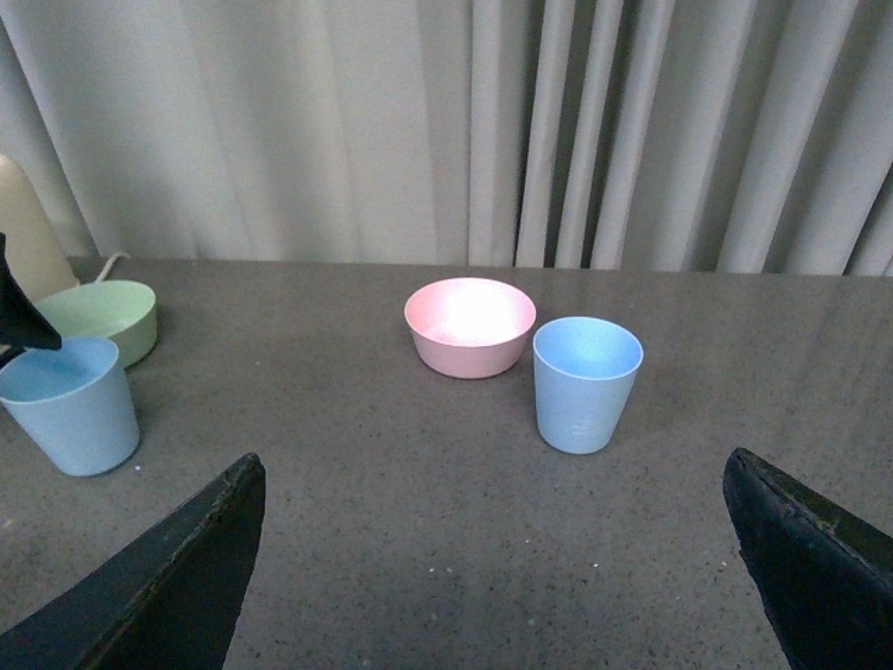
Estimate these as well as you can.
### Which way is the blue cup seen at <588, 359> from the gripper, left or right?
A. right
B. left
A

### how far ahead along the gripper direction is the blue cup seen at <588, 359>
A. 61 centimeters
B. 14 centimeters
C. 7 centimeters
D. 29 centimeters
D

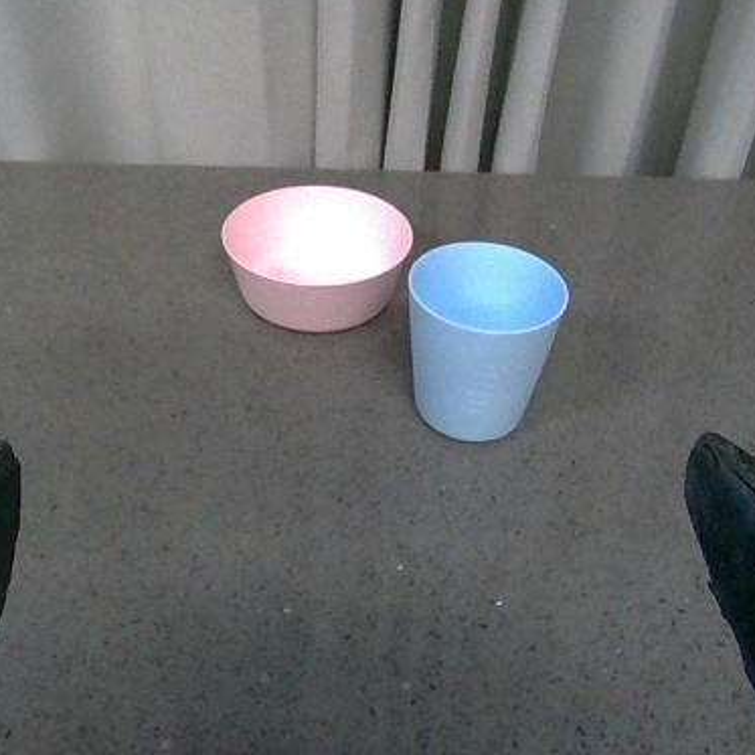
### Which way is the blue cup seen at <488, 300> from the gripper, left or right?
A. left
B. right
B

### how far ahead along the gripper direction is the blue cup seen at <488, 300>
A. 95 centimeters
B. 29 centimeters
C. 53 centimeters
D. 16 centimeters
B

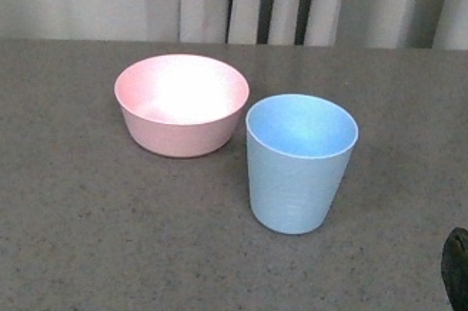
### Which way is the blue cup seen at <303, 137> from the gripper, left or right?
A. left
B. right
B

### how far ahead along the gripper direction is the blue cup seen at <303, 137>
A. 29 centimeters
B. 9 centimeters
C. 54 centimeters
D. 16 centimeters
A

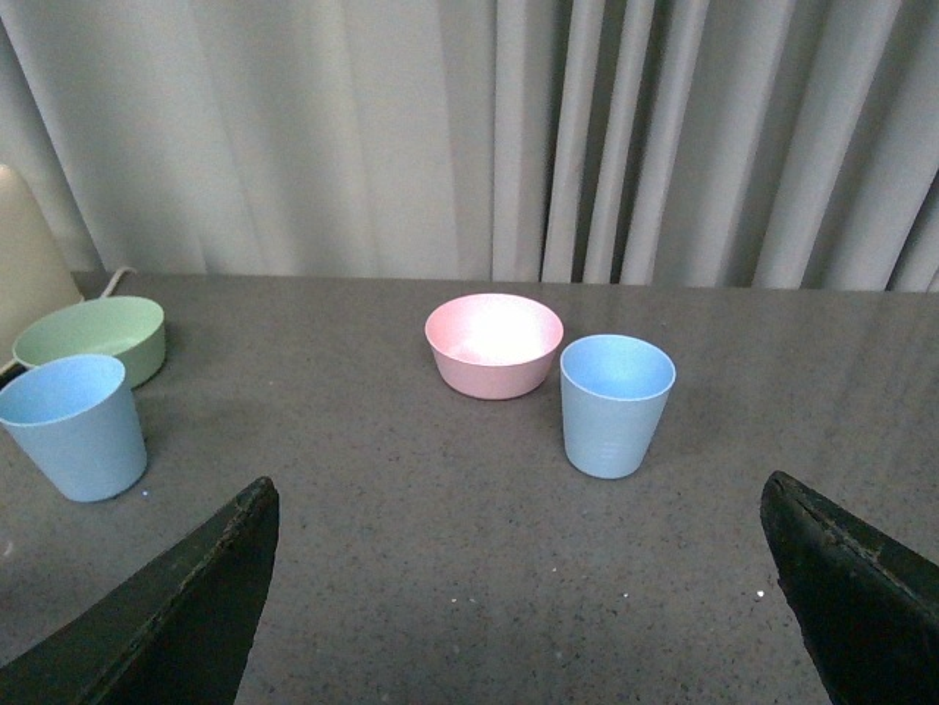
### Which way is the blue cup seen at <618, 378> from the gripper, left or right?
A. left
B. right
B

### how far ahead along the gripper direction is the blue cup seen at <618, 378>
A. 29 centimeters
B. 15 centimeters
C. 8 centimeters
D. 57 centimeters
A

